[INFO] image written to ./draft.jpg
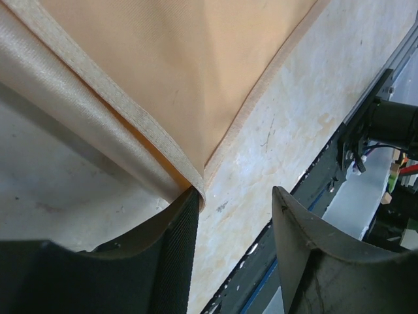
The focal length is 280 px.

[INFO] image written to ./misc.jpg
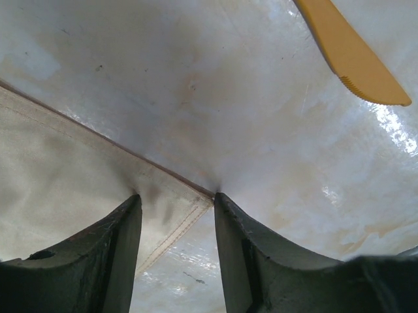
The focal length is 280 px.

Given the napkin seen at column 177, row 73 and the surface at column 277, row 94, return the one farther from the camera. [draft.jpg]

the surface at column 277, row 94

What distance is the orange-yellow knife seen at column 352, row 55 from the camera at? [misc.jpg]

112 mm

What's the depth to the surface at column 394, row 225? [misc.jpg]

185 mm

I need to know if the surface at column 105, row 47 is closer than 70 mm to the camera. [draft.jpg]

nope

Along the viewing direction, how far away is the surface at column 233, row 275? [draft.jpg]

256 mm

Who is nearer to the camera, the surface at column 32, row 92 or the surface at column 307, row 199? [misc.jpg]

the surface at column 32, row 92

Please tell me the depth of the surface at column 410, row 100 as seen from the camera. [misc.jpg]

128 mm

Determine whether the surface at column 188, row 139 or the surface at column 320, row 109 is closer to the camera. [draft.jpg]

the surface at column 188, row 139

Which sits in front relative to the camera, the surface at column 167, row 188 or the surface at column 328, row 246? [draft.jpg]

the surface at column 328, row 246

